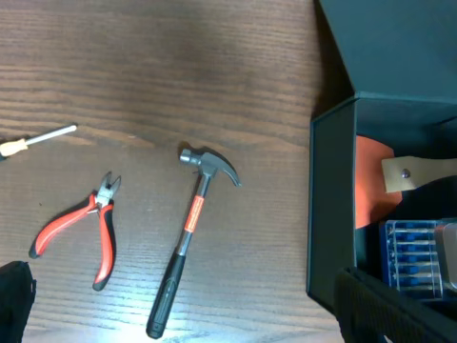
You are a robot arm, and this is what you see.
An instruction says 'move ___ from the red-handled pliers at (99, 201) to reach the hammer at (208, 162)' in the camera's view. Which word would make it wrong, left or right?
Left.
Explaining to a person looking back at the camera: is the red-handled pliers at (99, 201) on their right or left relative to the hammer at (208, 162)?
Right.
